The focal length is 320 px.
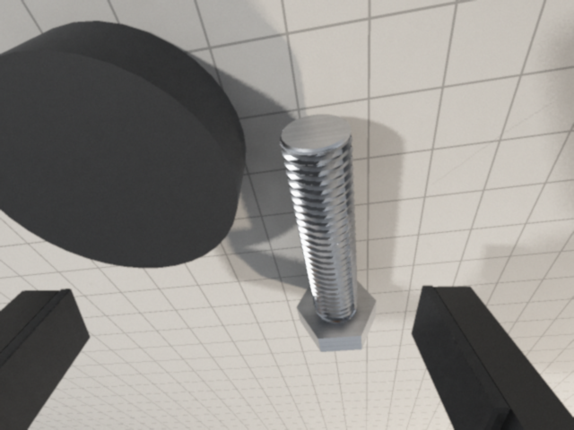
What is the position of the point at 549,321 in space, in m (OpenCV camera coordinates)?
(0.121, 0.049, 0.148)

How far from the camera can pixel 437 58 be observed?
7.0cm

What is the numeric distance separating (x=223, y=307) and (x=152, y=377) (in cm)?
10.0

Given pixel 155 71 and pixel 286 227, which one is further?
pixel 286 227

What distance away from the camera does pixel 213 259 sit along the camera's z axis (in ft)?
0.39

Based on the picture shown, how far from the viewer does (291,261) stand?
0.12 meters

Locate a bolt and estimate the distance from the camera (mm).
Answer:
(327, 231), 79 mm

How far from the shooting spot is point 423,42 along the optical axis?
2.68 inches

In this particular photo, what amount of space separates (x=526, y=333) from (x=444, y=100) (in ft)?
0.46

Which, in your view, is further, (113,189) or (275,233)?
(275,233)

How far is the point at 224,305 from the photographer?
0.14m

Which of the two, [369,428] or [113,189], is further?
[369,428]

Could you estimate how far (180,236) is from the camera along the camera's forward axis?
8.2 centimetres

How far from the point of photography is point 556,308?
141 mm

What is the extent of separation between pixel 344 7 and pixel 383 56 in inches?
0.52

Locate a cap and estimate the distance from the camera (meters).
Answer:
(117,146), 0.064 meters

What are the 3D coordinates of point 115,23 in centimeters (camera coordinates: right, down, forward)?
(-3.5, -3.9, 6.5)

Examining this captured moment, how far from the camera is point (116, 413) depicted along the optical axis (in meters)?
0.25

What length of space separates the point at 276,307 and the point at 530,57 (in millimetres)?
119
